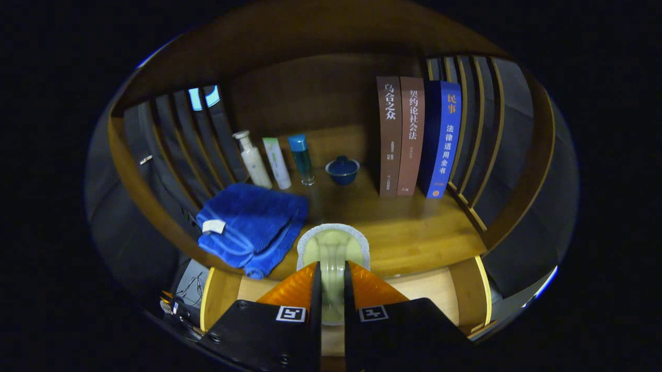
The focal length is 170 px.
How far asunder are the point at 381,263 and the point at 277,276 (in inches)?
6.30

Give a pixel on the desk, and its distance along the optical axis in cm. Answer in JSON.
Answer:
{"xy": [413, 228], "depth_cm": 26.1}

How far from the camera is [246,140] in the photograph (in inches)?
13.60

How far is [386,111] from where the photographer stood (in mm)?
226

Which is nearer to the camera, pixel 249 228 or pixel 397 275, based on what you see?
pixel 397 275

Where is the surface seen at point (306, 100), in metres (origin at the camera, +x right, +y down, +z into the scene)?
(-0.061, -0.242, 0.370)

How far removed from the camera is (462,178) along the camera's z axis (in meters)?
0.264

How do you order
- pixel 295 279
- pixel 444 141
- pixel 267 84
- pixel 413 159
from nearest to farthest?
pixel 295 279 → pixel 444 141 → pixel 413 159 → pixel 267 84

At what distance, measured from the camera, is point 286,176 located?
16.23 inches

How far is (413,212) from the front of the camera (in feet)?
0.952

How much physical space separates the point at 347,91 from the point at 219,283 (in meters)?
0.560

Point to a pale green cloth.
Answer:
(333, 249)

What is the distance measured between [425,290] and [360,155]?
0.414m

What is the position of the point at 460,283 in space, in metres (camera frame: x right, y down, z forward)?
(0.249, 0.211, 0.200)

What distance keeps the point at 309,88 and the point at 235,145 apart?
0.860ft

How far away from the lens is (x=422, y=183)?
0.326m

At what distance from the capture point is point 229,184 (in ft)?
1.258

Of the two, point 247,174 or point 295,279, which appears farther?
point 247,174

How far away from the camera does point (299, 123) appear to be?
1.350ft
